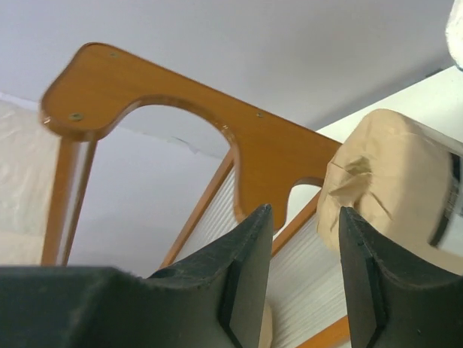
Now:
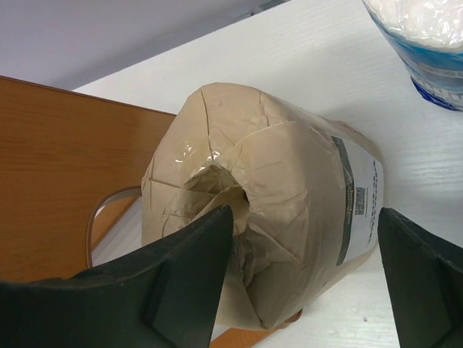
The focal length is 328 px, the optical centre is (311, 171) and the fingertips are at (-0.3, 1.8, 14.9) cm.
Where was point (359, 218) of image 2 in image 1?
out of view
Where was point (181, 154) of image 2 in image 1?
[350, 149]
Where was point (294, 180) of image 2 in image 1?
[400, 169]
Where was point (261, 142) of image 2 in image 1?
[390, 144]
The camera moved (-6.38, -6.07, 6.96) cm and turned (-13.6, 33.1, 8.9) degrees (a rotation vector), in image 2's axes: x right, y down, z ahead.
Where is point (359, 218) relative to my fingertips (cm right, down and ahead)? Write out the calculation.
In image 1: out of view, so can't triangulate
Depth by eye ~ 16.6 cm
Right of the camera = (x - centre x) * depth / focal length = (359 - 311) * 16.6 / 328 = 2.4 cm
Down from the camera = (y - centre y) * depth / focal length = (218 - 171) * 16.6 / 328 = 2.4 cm
From the fingertips = (right, down, depth) - fingertips = (2.4, 2.4, 16.6) - (-0.3, 1.8, 14.9) = (2.7, 0.6, 1.7) cm
Is that point where the fingertips would close? maybe
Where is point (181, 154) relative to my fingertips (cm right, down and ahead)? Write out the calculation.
In image 1: (350, 149)
Lens distortion: small
Without the rotation = (350, 149) rotated by (13.6, -33.1, -8.9) degrees = (133, 68)
Disparity in y = 68 - 154 = -86 px
Pixels from centre = 68 - 171 = -103 px
Depth = (focal length * move down - pixels from centre * move ahead) / disparity = (328 * (-6.07) - (-103) * 6.96) / (-86) = (-1990.96 - (-716.88)) / (-86) = -1274.08 / (-86) = 14.8 cm
Right of the camera = (x - centre x) * depth / focal length = (181 - 311) * 14.8 / 328 = -5.9 cm
Down from the camera = (y - centre y) * depth / focal length = (154 - 171) * 14.8 / 328 = -0.8 cm
From the fingertips = (right, down, depth) - fingertips = (-5.9, -0.8, 14.8) - (-0.3, 1.8, 14.9) = (-5.6, -2.6, -0.1) cm
Is that point where the fingertips would close? no
